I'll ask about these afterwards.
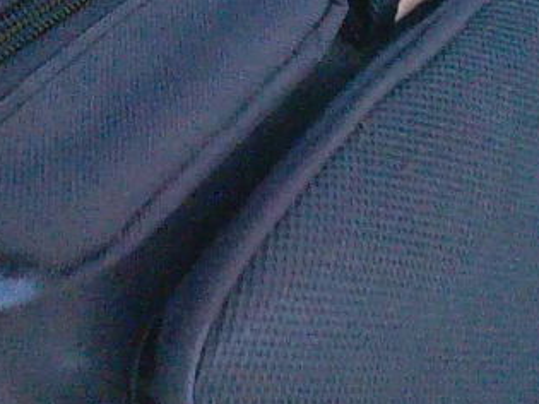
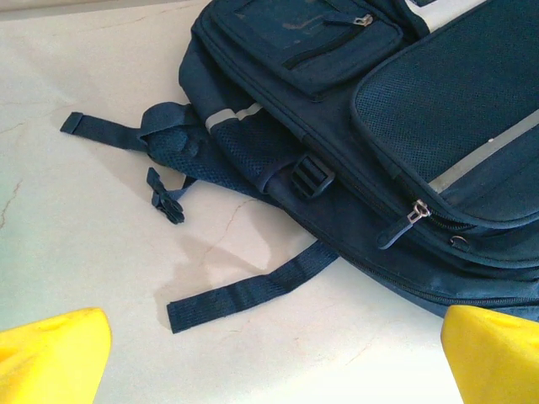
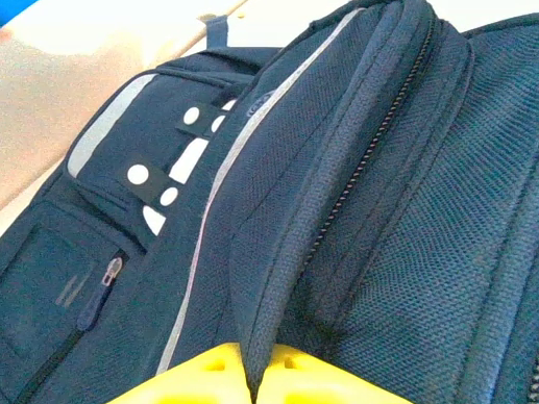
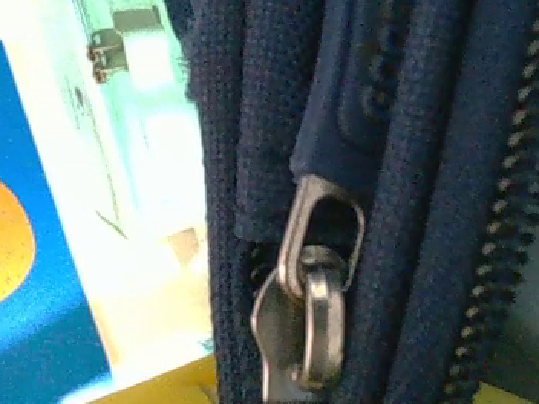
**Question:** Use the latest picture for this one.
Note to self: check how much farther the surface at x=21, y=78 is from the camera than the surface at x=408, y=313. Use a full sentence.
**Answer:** The extra depth of the surface at x=21, y=78 over the surface at x=408, y=313 is 60.0 centimeters.

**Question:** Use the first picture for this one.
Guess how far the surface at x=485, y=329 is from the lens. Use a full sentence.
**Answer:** Along the camera's viewing axis, the surface at x=485, y=329 is 17.2 centimeters out.

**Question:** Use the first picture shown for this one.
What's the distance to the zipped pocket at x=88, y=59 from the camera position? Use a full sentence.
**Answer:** Seen from the camera, the zipped pocket at x=88, y=59 lies at a depth of 12.0 centimeters.

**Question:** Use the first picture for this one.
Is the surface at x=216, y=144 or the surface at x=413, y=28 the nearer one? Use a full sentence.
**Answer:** Comparing the surface at x=216, y=144 with the surface at x=413, y=28, the nearer to the camera is the surface at x=216, y=144.

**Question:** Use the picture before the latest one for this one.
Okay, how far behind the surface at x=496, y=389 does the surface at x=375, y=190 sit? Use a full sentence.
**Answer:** The surface at x=375, y=190 is farther from the camera than the surface at x=496, y=389 by 2.4 centimeters.

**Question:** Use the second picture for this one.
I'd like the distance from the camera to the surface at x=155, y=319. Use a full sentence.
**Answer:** The depth of the surface at x=155, y=319 is 27.6 centimeters.

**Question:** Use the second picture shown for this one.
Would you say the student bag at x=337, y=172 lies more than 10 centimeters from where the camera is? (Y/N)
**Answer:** Y

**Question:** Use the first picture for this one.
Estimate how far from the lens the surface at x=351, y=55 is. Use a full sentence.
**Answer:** The surface at x=351, y=55 sits 16.9 centimeters from the camera.

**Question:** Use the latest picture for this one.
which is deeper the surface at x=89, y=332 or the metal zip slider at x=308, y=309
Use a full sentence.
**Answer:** Between the metal zip slider at x=308, y=309 and the surface at x=89, y=332, the one that lies farther from the camera is the surface at x=89, y=332.

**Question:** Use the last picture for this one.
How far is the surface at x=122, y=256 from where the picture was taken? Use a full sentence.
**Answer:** The z-distance from the camera to the surface at x=122, y=256 is 71.4 centimeters.

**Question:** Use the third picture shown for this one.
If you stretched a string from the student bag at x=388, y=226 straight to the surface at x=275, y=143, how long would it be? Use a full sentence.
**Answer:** The segment joining the student bag at x=388, y=226 and the surface at x=275, y=143 has a length of 3.9 centimeters.

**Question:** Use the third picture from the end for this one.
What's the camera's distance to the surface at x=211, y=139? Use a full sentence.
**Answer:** Seen from the camera, the surface at x=211, y=139 lies at a depth of 31.8 centimeters.

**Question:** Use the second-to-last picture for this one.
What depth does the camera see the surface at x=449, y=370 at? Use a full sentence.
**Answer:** The distance between the lens and the surface at x=449, y=370 is 7.9 centimeters.

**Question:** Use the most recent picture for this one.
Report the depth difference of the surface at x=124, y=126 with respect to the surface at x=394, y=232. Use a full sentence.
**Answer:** With the surface at x=394, y=232 set to zero depth, the surface at x=124, y=126 sits at 41.2 centimeters.

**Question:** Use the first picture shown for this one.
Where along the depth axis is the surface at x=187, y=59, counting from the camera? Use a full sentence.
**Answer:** From where the picture was taken, the surface at x=187, y=59 is about 13.1 centimeters away.

